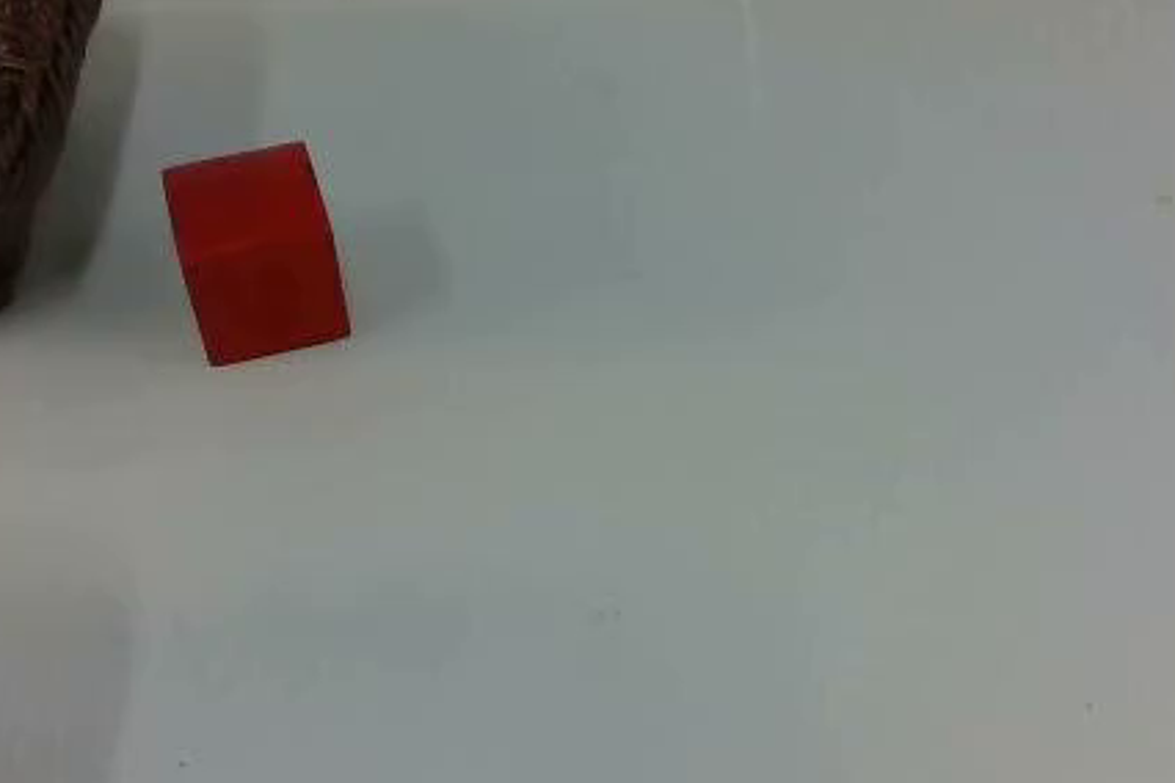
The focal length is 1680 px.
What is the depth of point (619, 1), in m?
0.699
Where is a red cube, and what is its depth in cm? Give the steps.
Position in the image: (252, 219)
Opposite edges: (235, 156), (278, 350)
Span in pixels = sqrt((278 - 235)**2 + (350 - 156)**2) = 199 px
Actual span ~ 6.5 cm
Depth = focal length * actual span / span in pixels = 1680 * 6.5 / 199 = 54.9 cm
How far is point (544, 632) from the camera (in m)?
0.487
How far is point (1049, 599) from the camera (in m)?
0.486
